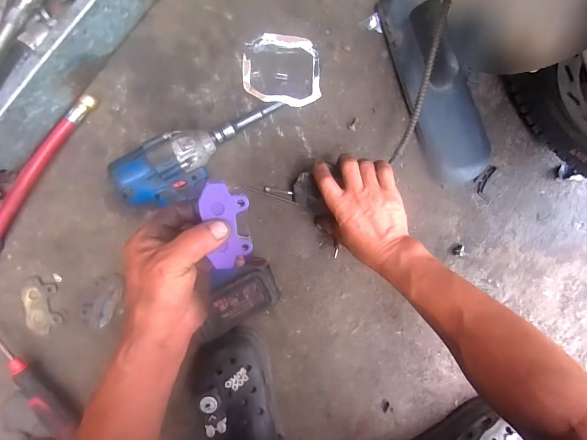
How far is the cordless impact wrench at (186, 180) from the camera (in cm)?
41.3
